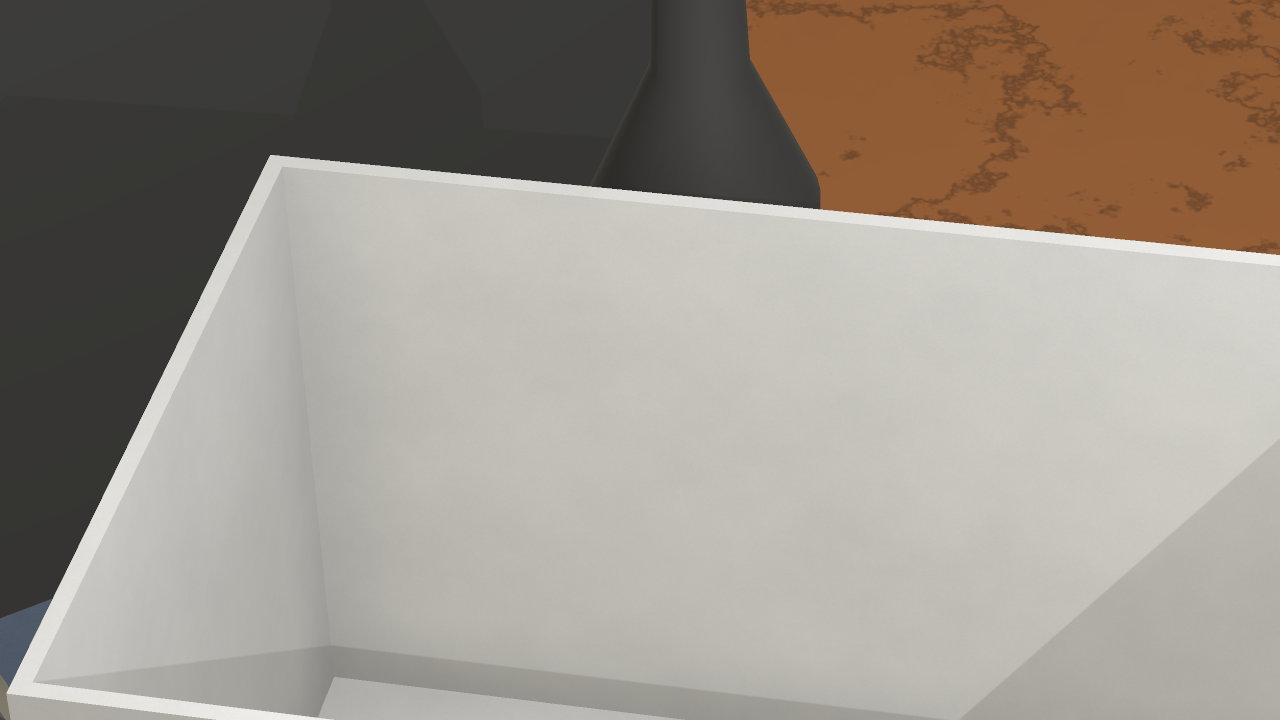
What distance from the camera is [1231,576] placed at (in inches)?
55.49

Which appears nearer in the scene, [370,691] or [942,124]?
[370,691]

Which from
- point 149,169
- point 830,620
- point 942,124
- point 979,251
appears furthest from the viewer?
point 942,124

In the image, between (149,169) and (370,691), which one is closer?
(370,691)

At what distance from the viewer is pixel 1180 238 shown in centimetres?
309.3

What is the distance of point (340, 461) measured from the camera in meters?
1.46

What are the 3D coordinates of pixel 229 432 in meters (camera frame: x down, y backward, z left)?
(0.023, -1.363, 0.128)

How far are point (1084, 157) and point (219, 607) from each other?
187.2 cm

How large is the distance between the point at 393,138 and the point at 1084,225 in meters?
1.31

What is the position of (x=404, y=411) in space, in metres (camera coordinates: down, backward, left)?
(0.017, -1.442, 0.078)

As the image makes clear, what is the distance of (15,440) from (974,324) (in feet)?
1.98

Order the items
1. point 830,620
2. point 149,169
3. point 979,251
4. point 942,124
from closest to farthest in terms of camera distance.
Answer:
point 979,251
point 830,620
point 149,169
point 942,124

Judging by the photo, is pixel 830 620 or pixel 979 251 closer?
pixel 979 251

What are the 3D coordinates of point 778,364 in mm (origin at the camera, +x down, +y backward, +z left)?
(1, -1396, -44)

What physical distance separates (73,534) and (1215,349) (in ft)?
2.25

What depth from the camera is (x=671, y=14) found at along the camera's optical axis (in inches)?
54.04

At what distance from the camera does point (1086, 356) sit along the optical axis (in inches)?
53.86

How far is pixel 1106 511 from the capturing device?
140.4 centimetres

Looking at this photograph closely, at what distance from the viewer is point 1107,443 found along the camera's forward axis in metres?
1.39

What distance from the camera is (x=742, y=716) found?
1.49 m

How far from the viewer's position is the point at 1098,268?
1346mm

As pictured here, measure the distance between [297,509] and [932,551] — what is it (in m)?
0.21

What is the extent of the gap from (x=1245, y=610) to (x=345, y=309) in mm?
308
